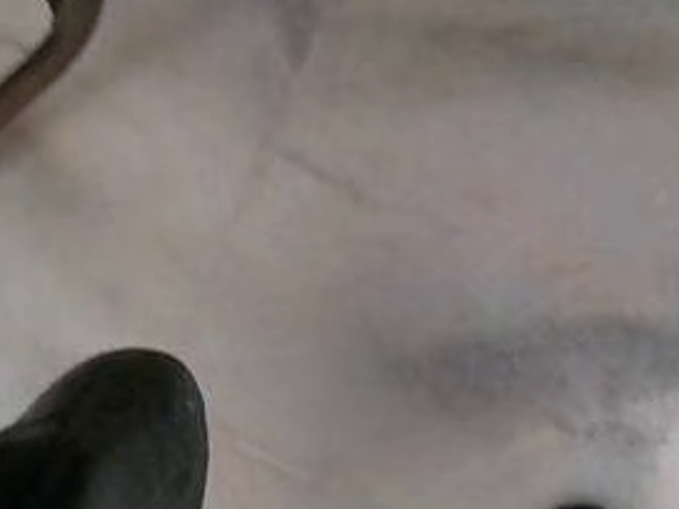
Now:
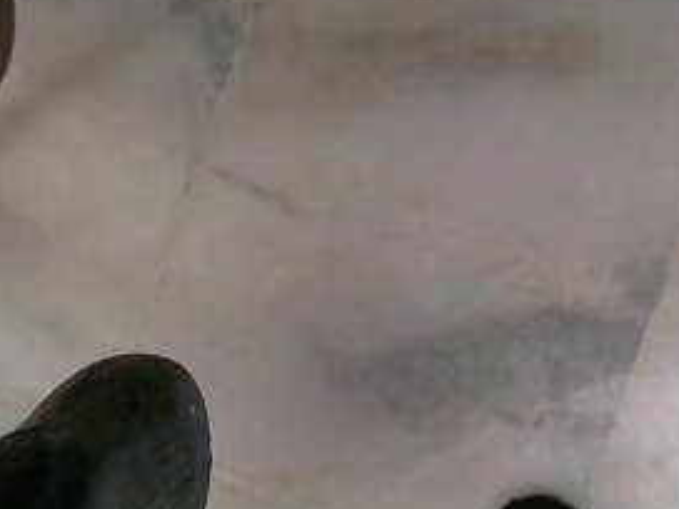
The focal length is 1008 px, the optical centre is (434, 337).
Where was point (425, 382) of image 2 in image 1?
[479, 382]
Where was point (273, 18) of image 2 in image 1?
[354, 4]
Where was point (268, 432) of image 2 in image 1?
[317, 419]
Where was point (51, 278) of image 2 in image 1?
[112, 246]
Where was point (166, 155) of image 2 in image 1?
[236, 133]
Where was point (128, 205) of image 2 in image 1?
[194, 180]
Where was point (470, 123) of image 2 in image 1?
[545, 125]
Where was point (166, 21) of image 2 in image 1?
out of view
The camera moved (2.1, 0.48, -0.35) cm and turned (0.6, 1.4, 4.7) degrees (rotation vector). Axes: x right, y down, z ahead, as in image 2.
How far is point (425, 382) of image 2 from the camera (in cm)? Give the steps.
In image 1: (479, 382)
Lens distortion: small
Without the rotation = (479, 382) rotated by (-0.6, -1.4, -4.7) degrees = (458, 390)
Shift in x = 458 - 425 = 33 px
Pixels from centre = 458 - 434 = 24 px
Depth = (focal length × move right - pixels from centre × move ahead) / shift = (1008 × 2.1 - 24 × (-0.35)) / 33 = (2116.8 - (-8.4)) / 33 = 2125.2 / 33 = 64.4 cm
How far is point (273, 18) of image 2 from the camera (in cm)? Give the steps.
In image 1: (354, 4)
Lens distortion: small
Without the rotation = (354, 4) rotated by (-0.6, -1.4, -4.7) degrees = (303, 23)
Shift in x = 303 - 273 = 30 px
Pixels from centre = 303 - 434 = -131 px
Depth = (focal length × move right - pixels from centre × move ahead) / shift = (1008 × 2.1 - (-131) × (-0.35)) / 30 = (2116.8 - 45.85) / 30 = 2070.95 / 30 = 69.0 cm
